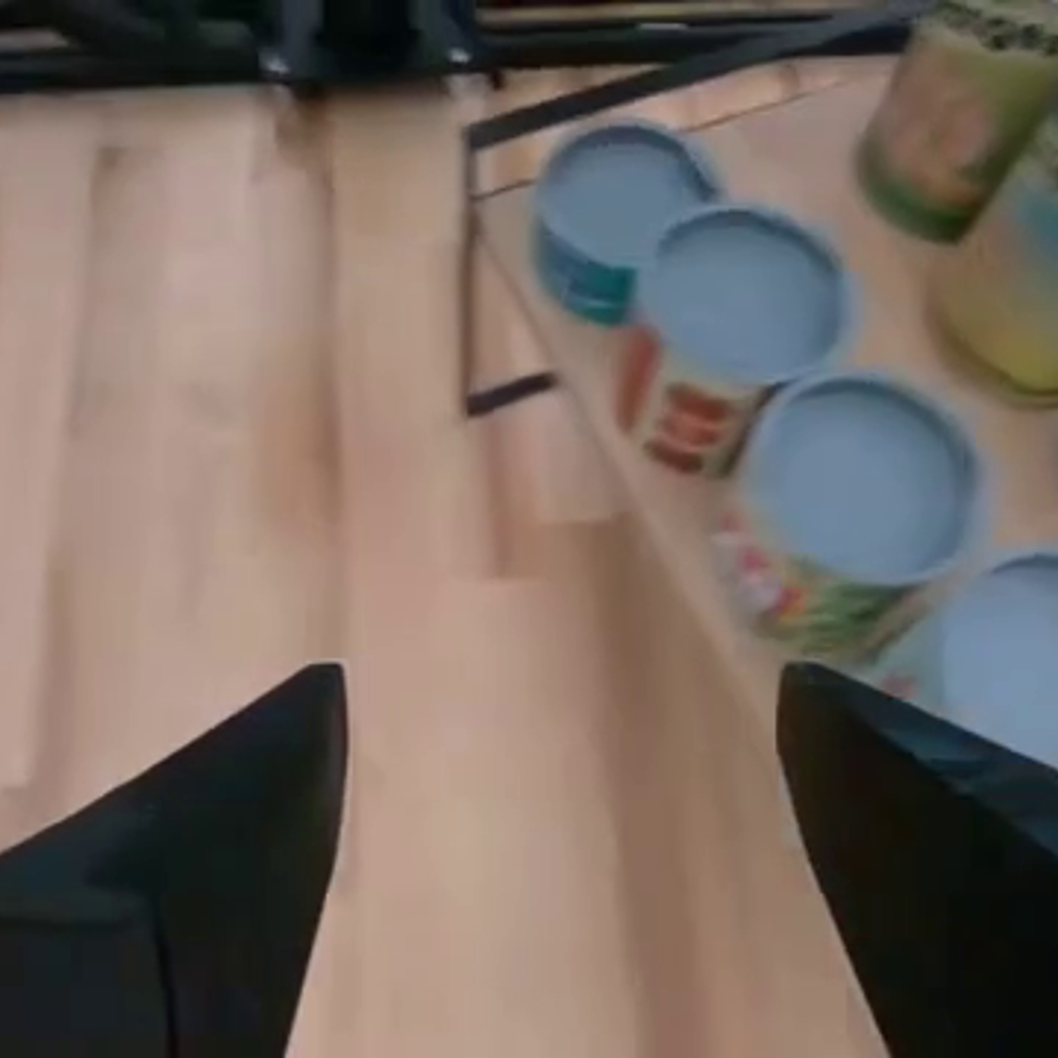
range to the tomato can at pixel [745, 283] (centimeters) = 27.9
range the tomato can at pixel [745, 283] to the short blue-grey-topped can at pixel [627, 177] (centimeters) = 7.1
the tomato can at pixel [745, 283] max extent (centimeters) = 8.1
